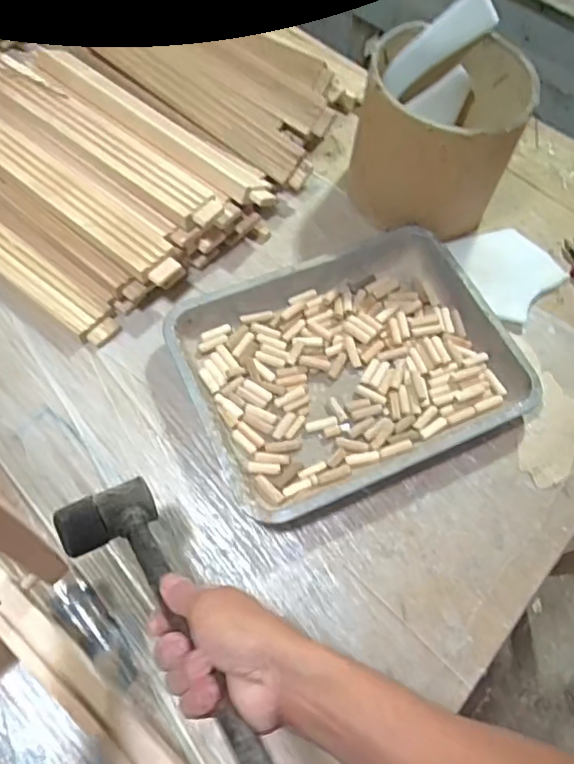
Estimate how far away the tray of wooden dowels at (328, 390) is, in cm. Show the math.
Edges: (205, 432), (488, 304)
Real size ≈ 37.7 cm
Size in the image = sqrt((488 - 205)^2 + (432 - 304)^2) = 311 px
Focal length ≈ 590 px
Distance from the camera = focal length * real size / size in the image = 590 * 37.7 / 311 = 71.5 cm
